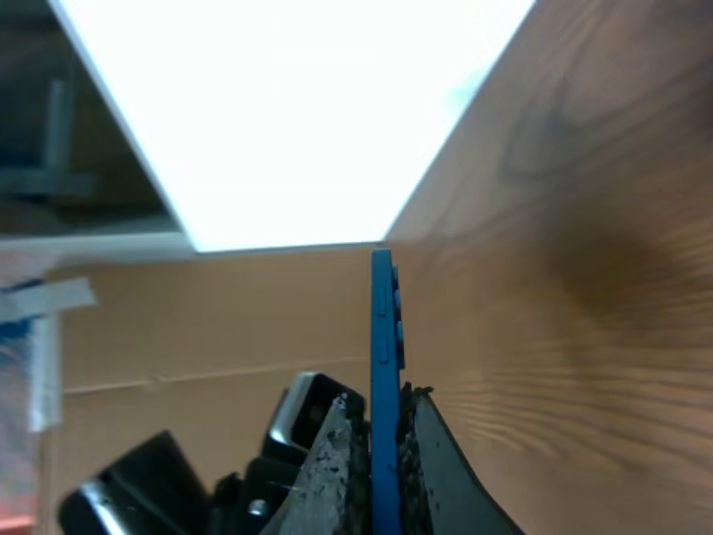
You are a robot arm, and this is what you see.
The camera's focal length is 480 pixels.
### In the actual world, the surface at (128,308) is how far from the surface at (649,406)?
84.6 cm

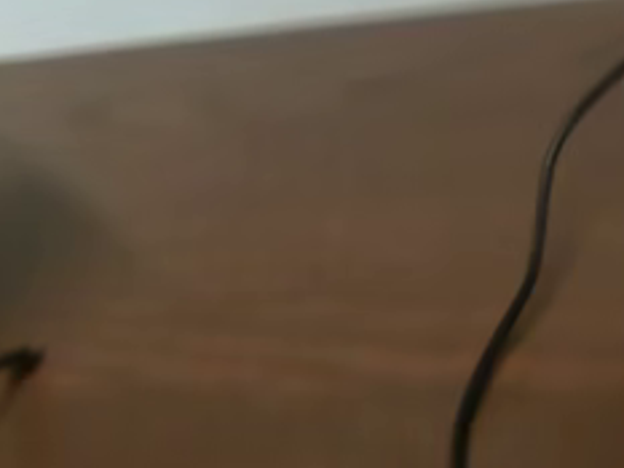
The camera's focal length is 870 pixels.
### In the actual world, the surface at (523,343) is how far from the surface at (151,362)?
15.7 cm

